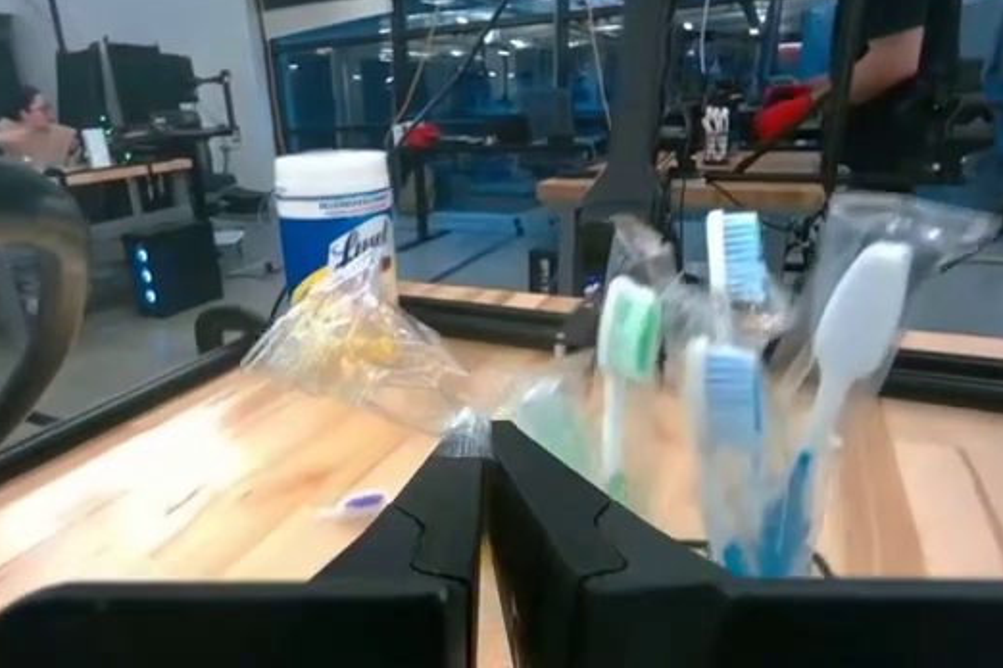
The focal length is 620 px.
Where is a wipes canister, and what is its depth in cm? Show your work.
Position in the image: (333, 181)
Endpoints: (330, 150), (338, 269)
Size in pixels = √((338 - 330)² + (269 - 150)²) = 119 px
Real size ≈ 10.6 cm
Distance from the camera = focal length · real size / size in pixels = 620 · 10.6 / 119 = 55.2 cm
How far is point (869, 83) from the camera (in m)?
1.550
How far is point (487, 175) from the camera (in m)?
4.970
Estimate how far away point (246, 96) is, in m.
4.968
